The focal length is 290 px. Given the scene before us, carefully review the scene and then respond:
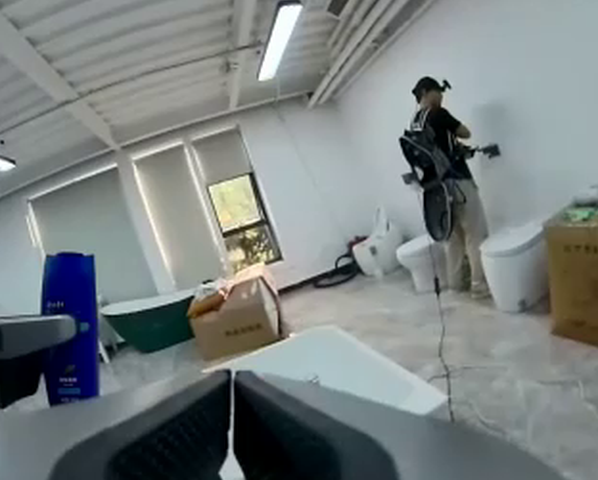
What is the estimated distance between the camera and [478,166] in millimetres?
2513

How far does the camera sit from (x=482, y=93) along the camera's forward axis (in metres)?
2.175

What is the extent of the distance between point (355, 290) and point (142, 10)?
11.215ft

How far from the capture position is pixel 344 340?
1.181m

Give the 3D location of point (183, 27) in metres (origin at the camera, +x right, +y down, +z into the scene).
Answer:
(-0.919, -1.820, 1.974)

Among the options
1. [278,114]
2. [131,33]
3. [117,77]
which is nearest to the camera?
[131,33]

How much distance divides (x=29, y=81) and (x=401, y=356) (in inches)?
141.22

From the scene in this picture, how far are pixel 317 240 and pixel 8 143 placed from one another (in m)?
4.138

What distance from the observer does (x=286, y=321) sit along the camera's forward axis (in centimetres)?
307.1

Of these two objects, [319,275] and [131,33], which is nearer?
[131,33]

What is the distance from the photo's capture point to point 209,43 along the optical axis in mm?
2342

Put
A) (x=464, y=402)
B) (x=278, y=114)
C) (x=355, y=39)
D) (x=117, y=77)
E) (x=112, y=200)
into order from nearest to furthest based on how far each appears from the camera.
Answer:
1. (x=464, y=402)
2. (x=117, y=77)
3. (x=355, y=39)
4. (x=112, y=200)
5. (x=278, y=114)

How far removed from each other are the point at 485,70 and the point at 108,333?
4.920 meters

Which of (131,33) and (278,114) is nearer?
(131,33)

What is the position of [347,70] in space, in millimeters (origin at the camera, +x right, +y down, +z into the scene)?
(649, -2027, 3220)

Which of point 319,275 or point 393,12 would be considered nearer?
point 393,12

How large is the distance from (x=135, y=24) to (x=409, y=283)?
3.487m

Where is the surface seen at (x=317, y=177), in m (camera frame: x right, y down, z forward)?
(0.278, -0.904, 4.198)

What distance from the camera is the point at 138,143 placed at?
349.0 centimetres

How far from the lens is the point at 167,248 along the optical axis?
3.733m

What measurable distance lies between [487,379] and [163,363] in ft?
9.239

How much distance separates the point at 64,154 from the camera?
2.906 metres

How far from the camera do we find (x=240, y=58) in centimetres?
245.1
